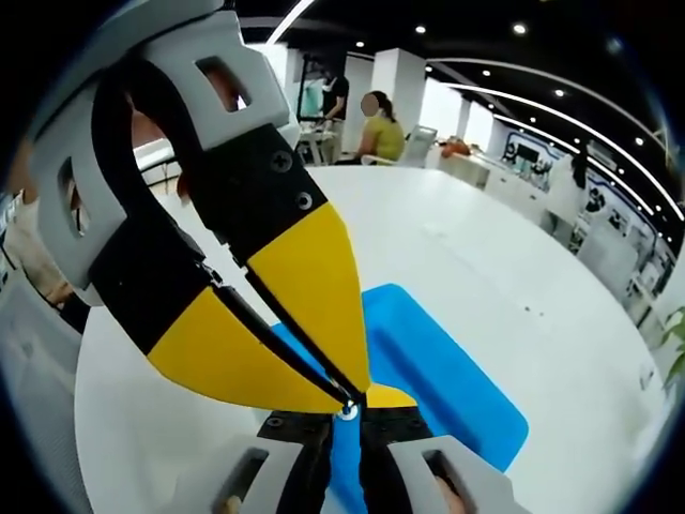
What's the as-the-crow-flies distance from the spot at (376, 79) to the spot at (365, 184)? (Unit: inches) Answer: Approx. 147.1 in.
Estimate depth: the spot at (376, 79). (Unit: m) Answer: Approx. 2.738 m.
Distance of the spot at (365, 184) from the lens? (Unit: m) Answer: Approx. 0.559 m.
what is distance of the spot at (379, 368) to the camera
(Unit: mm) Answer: Approx. 179 mm.
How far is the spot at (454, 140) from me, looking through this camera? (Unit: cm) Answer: Approx. 230.3 cm.
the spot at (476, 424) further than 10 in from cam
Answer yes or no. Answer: No.
